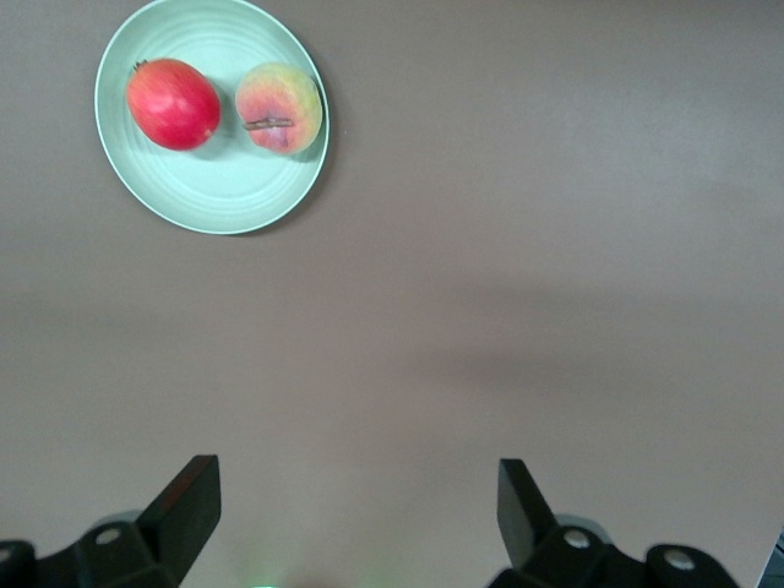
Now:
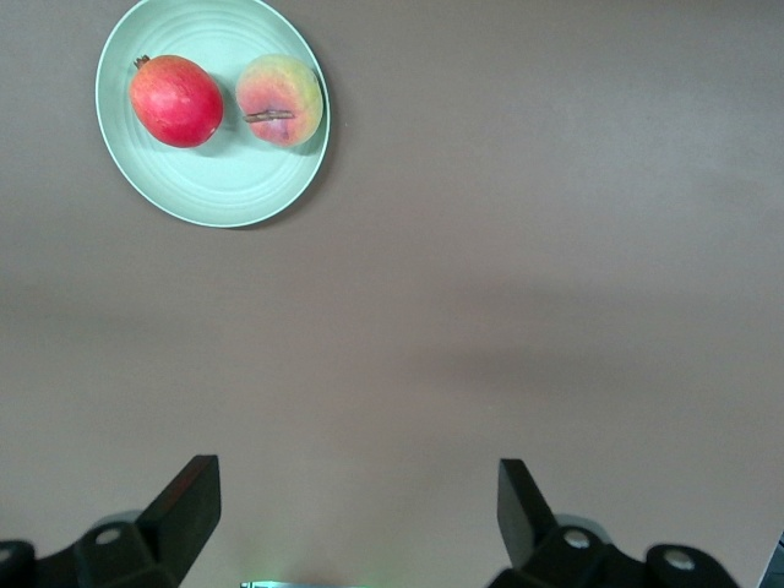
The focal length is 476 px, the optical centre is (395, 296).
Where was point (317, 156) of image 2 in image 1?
[317, 163]
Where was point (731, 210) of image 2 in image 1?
[728, 217]
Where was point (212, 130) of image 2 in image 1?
[209, 133]
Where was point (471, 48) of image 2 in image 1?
[469, 56]
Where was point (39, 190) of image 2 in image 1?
[38, 196]
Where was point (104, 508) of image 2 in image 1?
[103, 513]
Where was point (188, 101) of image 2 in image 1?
[185, 104]
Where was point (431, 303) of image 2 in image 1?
[430, 309]
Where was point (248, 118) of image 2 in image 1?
[247, 126]
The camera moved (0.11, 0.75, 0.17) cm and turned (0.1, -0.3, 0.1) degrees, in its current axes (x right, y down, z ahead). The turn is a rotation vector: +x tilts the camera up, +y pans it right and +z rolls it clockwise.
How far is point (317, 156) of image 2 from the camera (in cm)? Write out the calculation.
In image 1: (317, 163)
Lens distortion: small
Corrected for the turn = (317, 163) rotated by (-0.1, 0.3, -0.1) degrees = (319, 164)
Shift in y = 164 - 156 = 8 px, too small to triangulate
Estimated depth ≈ 48.5 cm
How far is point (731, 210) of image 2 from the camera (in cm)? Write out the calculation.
In image 1: (728, 217)
Lens distortion: small
Corrected for the turn = (728, 217) rotated by (-0.1, 0.3, -0.1) degrees = (731, 217)
Shift in y = 217 - 210 = 7 px, too small to triangulate
Estimated depth ≈ 51.8 cm
